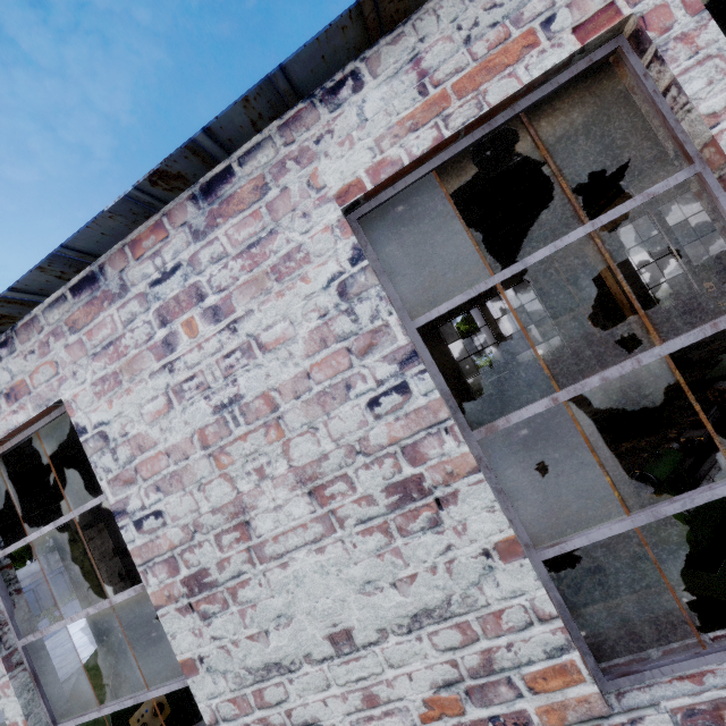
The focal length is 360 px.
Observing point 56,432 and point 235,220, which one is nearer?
point 235,220

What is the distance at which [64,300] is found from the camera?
9.02 ft

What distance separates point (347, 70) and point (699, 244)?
26.6m

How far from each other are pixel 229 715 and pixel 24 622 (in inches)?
89.6

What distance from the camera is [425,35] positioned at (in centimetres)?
204

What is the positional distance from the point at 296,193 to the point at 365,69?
2.63ft

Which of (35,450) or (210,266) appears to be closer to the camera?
(210,266)

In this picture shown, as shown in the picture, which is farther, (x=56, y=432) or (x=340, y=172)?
(x=56, y=432)

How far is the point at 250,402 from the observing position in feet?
7.86

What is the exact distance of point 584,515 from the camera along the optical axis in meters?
5.46

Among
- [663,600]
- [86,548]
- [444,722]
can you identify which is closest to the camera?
[444,722]

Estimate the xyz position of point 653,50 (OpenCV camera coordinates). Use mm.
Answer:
(1443, -1550, 1800)

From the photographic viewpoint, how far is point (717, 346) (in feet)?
31.0

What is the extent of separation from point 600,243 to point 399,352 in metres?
10.2

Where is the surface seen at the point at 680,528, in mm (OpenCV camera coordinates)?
(2472, 1287, 2830)

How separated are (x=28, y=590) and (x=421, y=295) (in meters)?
34.9

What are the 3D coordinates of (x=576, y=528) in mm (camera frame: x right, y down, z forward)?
(3033, 2341, 5148)

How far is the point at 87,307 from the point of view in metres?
2.70

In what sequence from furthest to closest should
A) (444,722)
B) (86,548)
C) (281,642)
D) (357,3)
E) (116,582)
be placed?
1. (86,548)
2. (116,582)
3. (281,642)
4. (444,722)
5. (357,3)

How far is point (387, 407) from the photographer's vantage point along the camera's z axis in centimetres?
217

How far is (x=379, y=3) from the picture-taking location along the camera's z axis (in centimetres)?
191

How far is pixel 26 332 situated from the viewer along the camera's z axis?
285cm

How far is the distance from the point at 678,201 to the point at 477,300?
1643 cm
